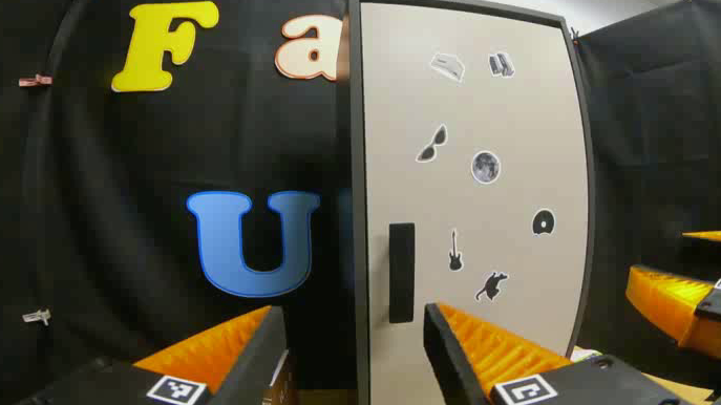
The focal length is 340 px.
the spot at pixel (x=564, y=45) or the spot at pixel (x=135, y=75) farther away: the spot at pixel (x=135, y=75)
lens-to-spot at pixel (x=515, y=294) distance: 422 millimetres
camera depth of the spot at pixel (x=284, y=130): 807 millimetres
